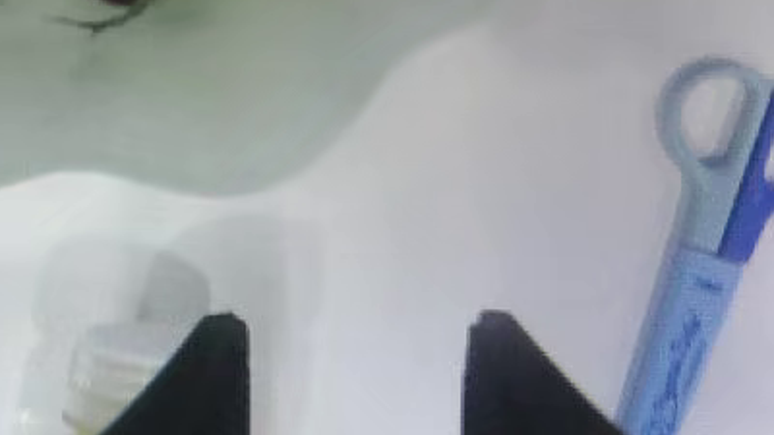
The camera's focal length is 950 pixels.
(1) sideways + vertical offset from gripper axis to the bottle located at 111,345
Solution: left: 53 mm and down: 46 mm
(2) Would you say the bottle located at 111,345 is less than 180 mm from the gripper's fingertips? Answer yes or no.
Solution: yes
